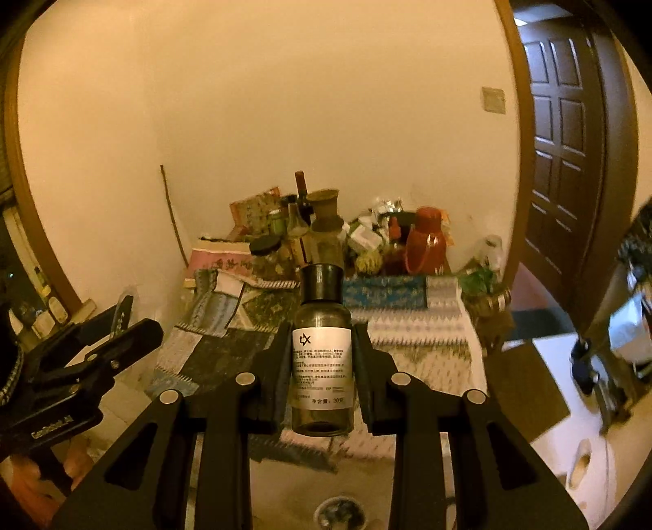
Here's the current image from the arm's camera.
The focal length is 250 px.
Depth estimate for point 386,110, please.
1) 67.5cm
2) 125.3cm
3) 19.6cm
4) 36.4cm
1
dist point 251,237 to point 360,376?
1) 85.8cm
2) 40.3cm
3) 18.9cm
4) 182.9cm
1
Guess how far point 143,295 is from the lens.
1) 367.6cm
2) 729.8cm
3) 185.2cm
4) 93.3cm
4
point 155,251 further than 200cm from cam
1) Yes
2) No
2
